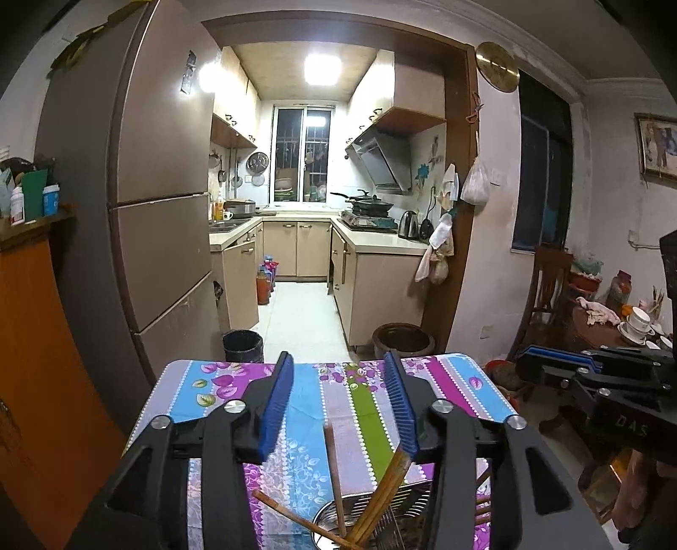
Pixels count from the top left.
Let me know the depth of pixel x=474, y=291.
a. 11.3 feet b. 7.2 feet c. 4.6 feet
c. 4.6 feet
What's the z-distance of pixel x=508, y=233 from the camera?
a. 4.3 feet b. 6.9 feet
a. 4.3 feet
How far does the camera sit from pixel x=145, y=264?
a. 1.9 feet b. 1.2 feet
a. 1.9 feet
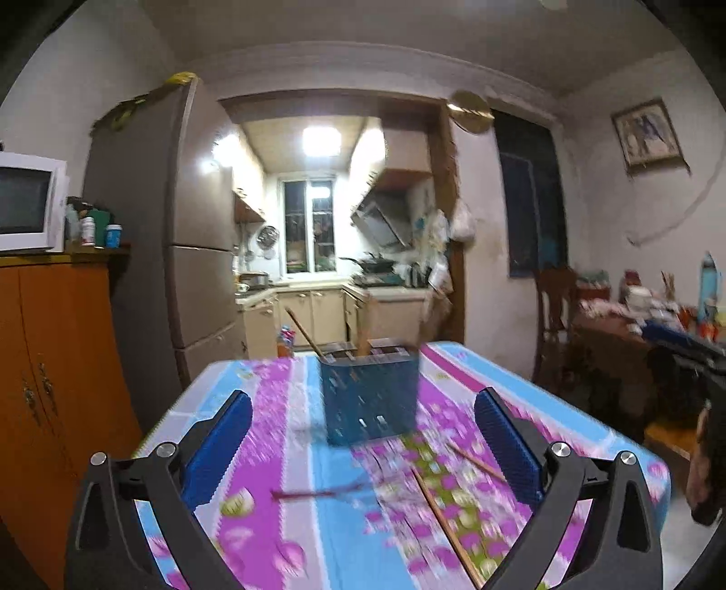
Let me know the depth of pixel x=424, y=243.
a. 4.6 feet b. 1.9 feet c. 3.0 feet d. 7.1 feet
d. 7.1 feet
What's the z-distance of pixel x=541, y=164 from the camera?
a. 5.7 feet b. 11.5 feet
a. 5.7 feet
How far does the camera sit from pixel x=297, y=97?
a. 4.3 feet b. 11.5 feet c. 2.6 feet d. 7.0 feet
a. 4.3 feet
